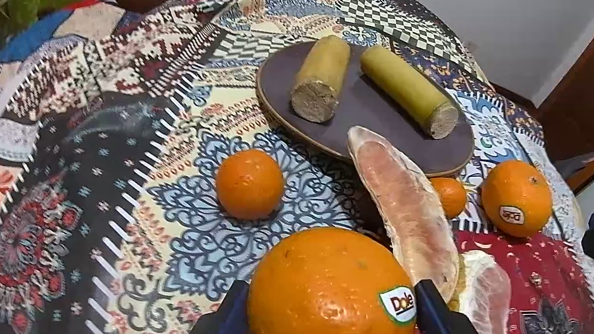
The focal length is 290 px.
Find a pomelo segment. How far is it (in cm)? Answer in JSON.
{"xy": [406, 200], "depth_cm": 14.7}
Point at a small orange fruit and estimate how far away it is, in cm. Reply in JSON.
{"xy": [250, 179], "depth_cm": 13.9}
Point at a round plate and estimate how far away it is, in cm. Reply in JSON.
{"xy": [363, 105], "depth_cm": 24.2}
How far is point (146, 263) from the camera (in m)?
0.113
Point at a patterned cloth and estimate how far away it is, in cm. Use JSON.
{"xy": [101, 239], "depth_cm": 10.6}
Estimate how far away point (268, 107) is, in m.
0.189
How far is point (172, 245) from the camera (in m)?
0.125
